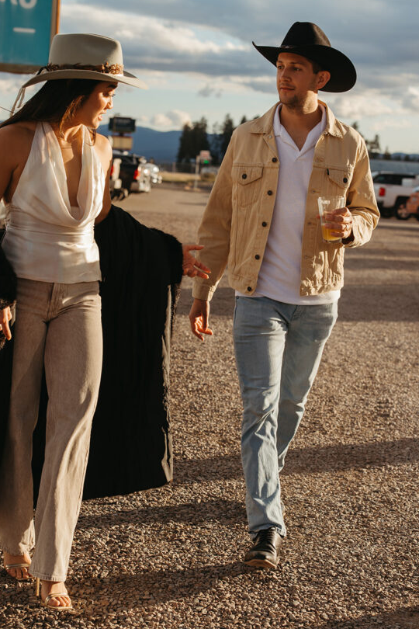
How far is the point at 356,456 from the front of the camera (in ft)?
17.6

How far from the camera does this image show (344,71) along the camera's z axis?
3919 millimetres

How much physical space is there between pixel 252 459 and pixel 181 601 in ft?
2.33

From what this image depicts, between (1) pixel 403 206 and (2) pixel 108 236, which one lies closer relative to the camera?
(2) pixel 108 236

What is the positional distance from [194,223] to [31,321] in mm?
20039

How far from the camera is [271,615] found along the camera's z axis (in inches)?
131

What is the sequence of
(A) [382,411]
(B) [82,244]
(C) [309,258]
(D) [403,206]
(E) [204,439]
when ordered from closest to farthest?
(B) [82,244], (C) [309,258], (E) [204,439], (A) [382,411], (D) [403,206]

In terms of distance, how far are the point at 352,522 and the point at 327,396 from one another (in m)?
2.55

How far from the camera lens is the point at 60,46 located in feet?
10.7

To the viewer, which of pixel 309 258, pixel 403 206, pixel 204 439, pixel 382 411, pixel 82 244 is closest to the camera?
pixel 82 244

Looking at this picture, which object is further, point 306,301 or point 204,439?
point 204,439

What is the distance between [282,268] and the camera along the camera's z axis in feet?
12.7

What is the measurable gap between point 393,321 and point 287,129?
7269 mm

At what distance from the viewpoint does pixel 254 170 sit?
386 cm

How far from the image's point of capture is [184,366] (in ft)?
24.4

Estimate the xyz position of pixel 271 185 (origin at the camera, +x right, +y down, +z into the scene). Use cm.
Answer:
(26, -55, 383)

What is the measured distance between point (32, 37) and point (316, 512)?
14490mm

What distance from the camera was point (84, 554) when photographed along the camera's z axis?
3.73 meters

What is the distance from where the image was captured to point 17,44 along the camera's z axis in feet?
55.9

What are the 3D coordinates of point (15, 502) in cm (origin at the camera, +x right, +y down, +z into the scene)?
(-73, 71, 335)

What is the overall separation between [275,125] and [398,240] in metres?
21.6

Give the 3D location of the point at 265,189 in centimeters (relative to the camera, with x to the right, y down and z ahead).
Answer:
(24, -53, 384)

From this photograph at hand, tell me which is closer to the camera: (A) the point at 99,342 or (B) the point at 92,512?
(A) the point at 99,342
